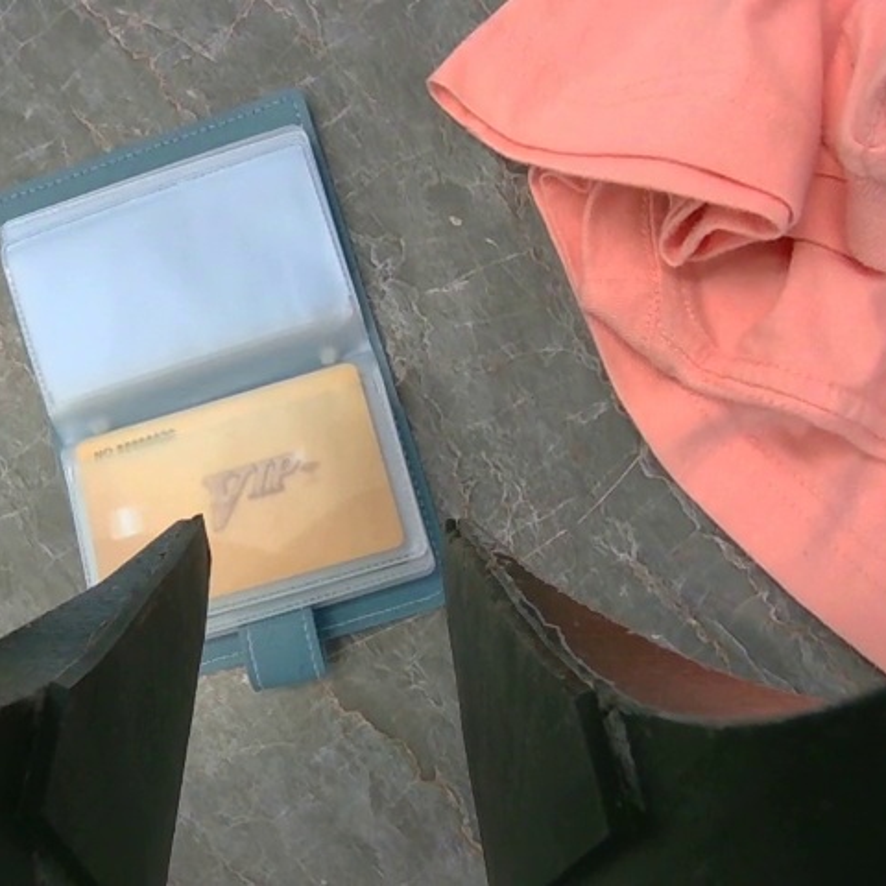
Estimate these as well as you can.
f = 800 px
> pointing line of jaws within 0.02 meters of the wallet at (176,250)
Nope.
> How should I move, left or right, to get my gripper in line with the card?
Left.
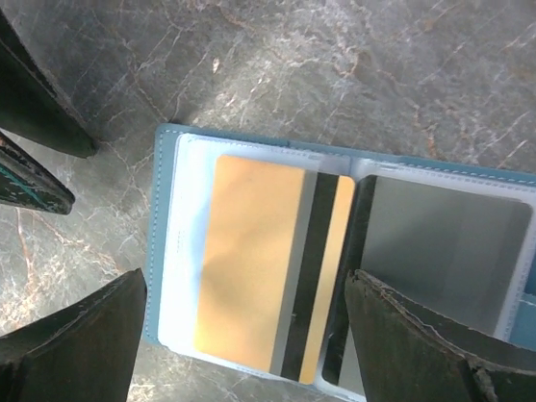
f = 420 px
> pointing line of jaws within 0.04 meters of the wallet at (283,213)
Yep.
